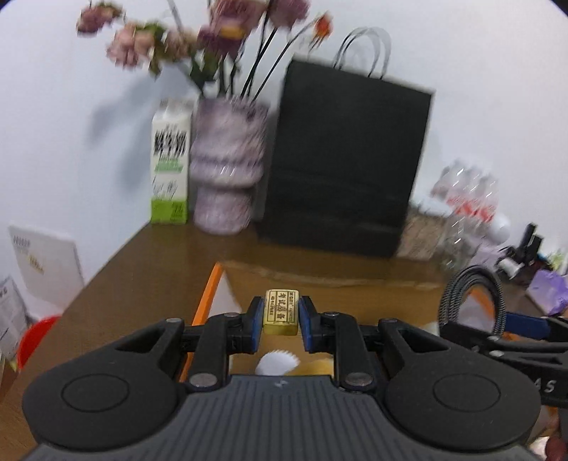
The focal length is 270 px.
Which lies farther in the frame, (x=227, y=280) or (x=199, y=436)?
(x=227, y=280)

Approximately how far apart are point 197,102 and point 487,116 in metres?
0.657

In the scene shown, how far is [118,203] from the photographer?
0.571 meters

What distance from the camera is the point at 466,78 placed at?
1.364 ft

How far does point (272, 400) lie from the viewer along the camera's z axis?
0.170ft

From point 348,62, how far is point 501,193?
0.529 m

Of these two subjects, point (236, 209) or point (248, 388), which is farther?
point (236, 209)

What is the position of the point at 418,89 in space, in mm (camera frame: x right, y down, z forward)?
(228, -247, 349)

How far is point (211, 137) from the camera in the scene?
0.391m

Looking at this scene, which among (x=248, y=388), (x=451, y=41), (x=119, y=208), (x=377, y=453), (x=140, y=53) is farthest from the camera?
(x=119, y=208)

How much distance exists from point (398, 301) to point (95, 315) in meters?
0.357

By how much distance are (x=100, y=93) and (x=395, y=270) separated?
0.754 metres

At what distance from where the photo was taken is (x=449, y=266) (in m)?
0.469

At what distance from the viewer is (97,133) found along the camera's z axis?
0.493 m

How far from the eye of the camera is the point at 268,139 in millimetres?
457

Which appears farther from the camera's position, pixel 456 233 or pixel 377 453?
pixel 456 233

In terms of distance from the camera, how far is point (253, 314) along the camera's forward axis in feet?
0.364

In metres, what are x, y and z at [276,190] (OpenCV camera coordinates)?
(-0.010, -0.078, 0.440)

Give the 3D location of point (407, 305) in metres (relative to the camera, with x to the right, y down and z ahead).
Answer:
(0.153, 0.083, 0.291)

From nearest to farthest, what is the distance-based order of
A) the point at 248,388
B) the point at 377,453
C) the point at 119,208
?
the point at 377,453
the point at 248,388
the point at 119,208

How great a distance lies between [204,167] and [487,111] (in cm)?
65.6

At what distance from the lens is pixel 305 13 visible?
0.869 feet

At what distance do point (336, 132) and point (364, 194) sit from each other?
0.381 ft
